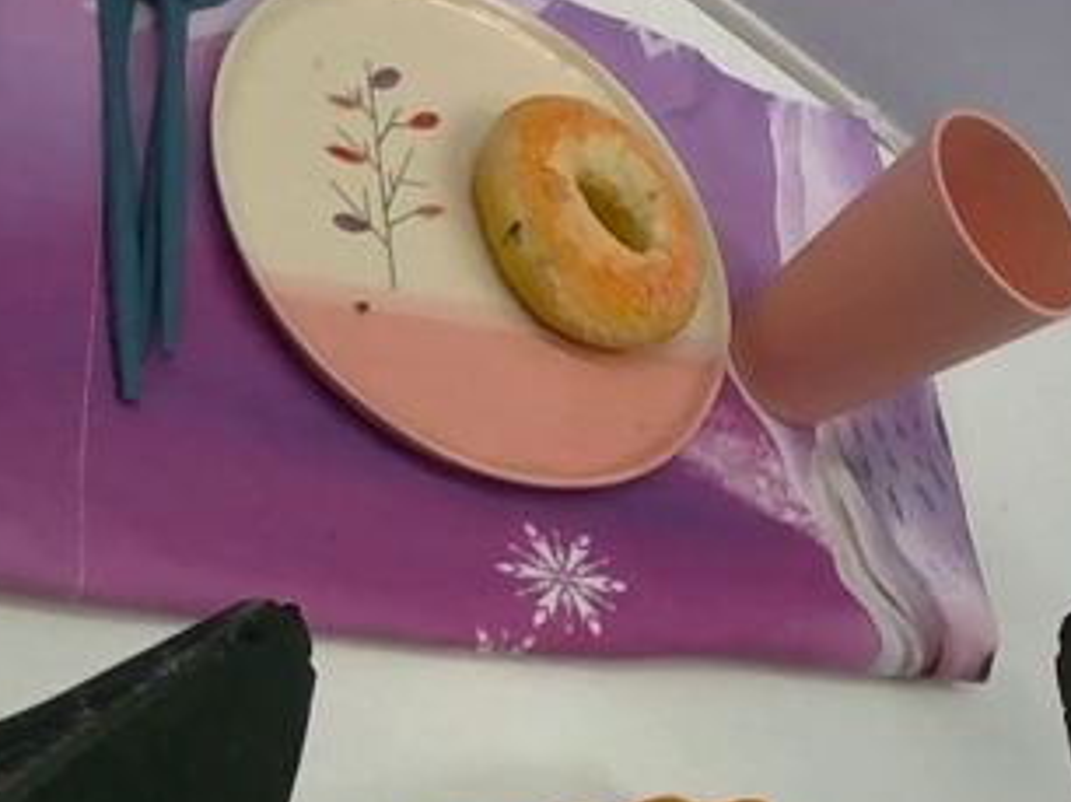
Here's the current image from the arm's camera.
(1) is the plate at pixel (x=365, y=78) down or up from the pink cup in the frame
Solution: up
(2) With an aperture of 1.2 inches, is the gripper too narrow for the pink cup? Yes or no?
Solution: Yes
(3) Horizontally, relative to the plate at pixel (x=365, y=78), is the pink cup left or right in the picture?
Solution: right
